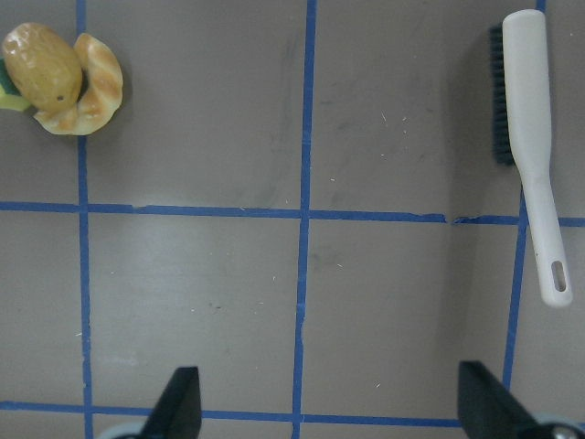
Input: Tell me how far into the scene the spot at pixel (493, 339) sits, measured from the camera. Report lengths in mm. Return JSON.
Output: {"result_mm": 475}
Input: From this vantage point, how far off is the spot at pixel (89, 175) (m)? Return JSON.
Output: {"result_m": 0.465}
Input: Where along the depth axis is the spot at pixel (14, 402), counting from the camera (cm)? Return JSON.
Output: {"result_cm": 49.8}
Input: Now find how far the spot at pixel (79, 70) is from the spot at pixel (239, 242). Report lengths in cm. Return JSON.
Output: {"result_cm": 23.5}
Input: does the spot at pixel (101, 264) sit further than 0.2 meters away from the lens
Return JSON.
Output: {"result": true}
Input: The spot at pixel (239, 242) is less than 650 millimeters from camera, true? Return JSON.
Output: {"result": true}
